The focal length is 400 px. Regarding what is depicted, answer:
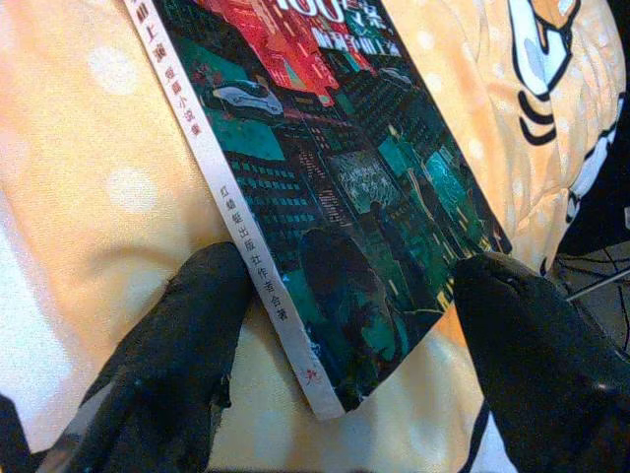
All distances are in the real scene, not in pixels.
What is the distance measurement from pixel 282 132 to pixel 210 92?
2.2cm

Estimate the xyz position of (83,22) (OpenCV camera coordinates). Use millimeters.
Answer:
(-57, -52, 96)

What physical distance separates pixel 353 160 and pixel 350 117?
0.060 feet

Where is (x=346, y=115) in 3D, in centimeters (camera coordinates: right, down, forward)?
(1.0, -4.3, 14.2)

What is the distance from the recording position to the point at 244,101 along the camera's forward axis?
10.8 centimetres

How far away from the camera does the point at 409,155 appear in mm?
163

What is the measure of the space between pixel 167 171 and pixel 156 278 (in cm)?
2.6

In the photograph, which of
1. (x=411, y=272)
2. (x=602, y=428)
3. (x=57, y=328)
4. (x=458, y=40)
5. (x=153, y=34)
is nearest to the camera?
(x=602, y=428)

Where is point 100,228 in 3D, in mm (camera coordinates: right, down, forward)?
(-47, -2, 87)

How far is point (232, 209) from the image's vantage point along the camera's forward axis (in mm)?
98

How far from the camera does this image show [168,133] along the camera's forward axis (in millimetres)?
100

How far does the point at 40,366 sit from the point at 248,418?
1.71 inches

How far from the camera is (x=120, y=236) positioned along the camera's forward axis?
0.089 meters

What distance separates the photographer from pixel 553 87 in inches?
11.48

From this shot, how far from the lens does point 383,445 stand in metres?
0.112

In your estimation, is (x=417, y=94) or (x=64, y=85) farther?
(x=417, y=94)

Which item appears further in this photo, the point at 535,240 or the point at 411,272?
the point at 535,240

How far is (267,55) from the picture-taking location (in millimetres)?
122

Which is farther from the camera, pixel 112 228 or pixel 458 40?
pixel 458 40

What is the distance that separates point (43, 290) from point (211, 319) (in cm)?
3.7

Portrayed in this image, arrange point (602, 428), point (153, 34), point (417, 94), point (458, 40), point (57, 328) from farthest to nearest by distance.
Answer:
point (458, 40) → point (417, 94) → point (153, 34) → point (57, 328) → point (602, 428)

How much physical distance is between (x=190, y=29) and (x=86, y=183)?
4.9 cm

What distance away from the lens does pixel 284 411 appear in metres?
0.097
